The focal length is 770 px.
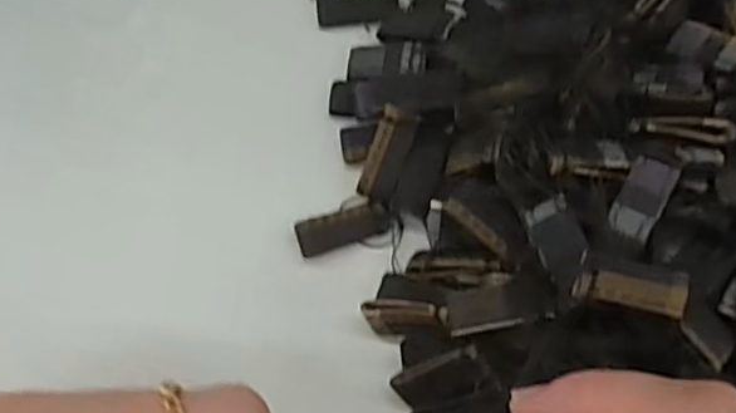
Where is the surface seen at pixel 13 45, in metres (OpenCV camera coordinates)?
(-0.101, -0.046, 0.226)

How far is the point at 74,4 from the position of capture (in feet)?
0.739

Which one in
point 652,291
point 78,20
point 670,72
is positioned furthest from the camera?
point 78,20

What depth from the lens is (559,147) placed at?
0.179 m

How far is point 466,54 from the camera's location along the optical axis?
0.205m

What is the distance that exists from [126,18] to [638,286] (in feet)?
0.518

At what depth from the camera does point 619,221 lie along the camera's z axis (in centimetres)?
16.8

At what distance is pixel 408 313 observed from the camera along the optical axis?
182mm

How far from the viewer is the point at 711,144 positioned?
0.555 ft

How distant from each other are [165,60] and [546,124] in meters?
0.111

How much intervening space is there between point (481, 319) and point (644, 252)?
3.9 centimetres

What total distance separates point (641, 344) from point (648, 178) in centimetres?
3.6

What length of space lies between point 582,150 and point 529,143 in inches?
0.49

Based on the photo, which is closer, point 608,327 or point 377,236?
point 608,327

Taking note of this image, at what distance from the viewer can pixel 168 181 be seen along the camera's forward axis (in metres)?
0.222

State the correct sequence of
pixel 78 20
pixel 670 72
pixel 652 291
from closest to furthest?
pixel 652 291, pixel 670 72, pixel 78 20

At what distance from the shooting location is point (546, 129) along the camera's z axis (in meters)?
0.185

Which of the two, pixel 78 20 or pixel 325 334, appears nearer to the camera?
pixel 325 334

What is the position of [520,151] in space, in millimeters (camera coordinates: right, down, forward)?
(36, -13, 182)

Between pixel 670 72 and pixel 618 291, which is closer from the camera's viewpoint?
pixel 618 291

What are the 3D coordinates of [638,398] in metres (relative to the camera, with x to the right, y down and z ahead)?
(0.044, 0.031, 0.124)

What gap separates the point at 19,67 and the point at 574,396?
17.8cm

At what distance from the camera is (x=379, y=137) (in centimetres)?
20.0
